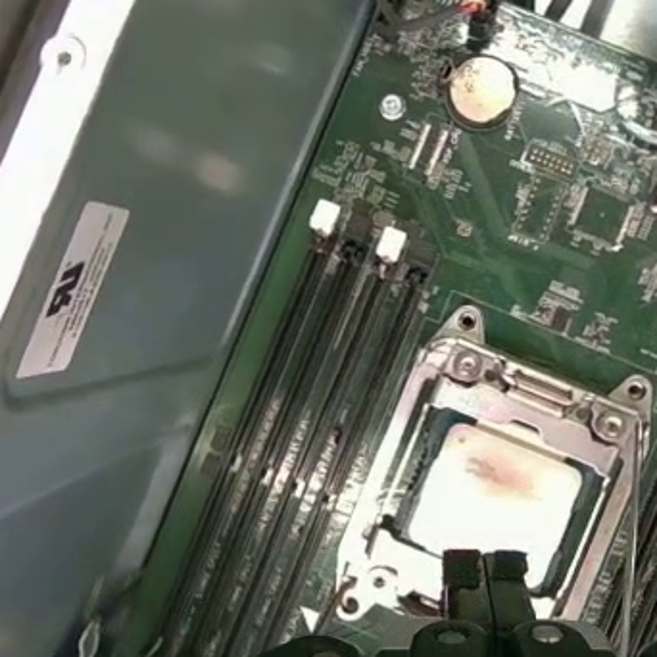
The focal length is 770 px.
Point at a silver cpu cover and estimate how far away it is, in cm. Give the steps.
Pixel: (502, 456)
Edges: (377, 450), (610, 545)
Span in the image = √((610 - 377)² + (545 - 450)²) = 252 px
Actual span ≈ 7.6 cm
Distance = focal length · actual span / span in the image = 770 · 7.6 / 252 = 23.2 cm
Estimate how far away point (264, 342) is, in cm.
23.5
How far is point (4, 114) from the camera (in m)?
0.085
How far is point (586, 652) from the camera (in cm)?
10.7
